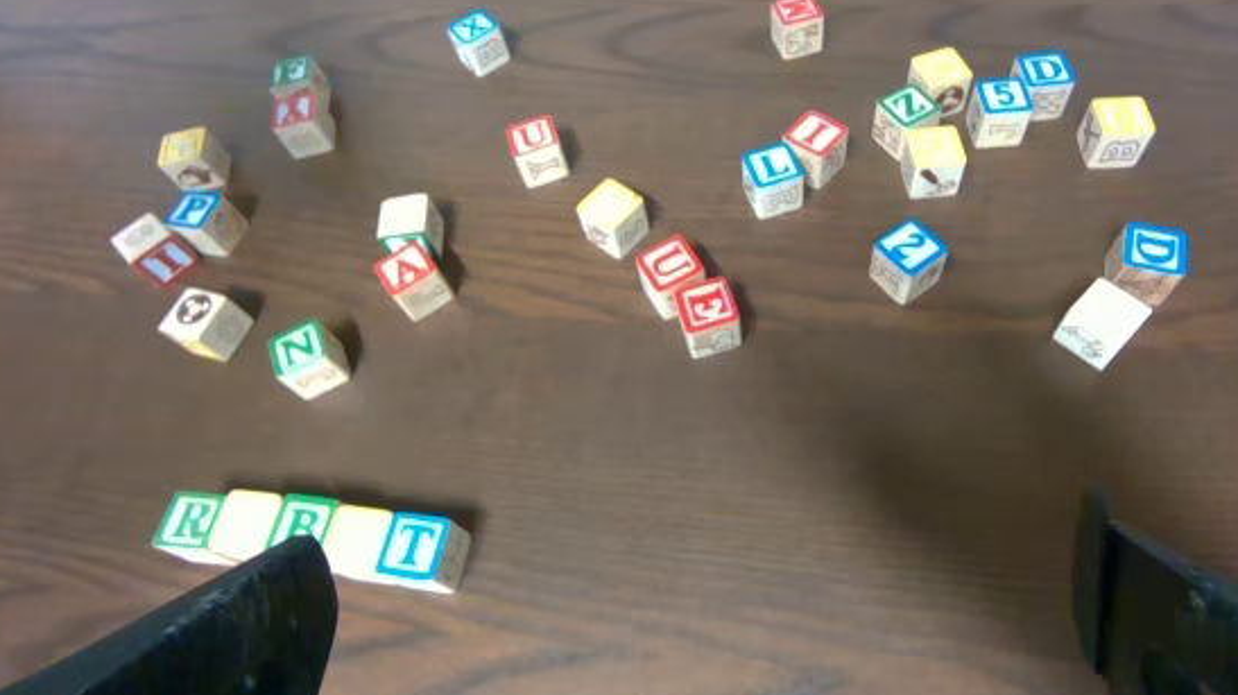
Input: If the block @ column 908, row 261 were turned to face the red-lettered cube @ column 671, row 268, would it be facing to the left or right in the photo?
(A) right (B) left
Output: B
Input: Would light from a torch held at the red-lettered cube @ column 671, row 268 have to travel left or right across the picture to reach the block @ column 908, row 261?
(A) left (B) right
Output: B
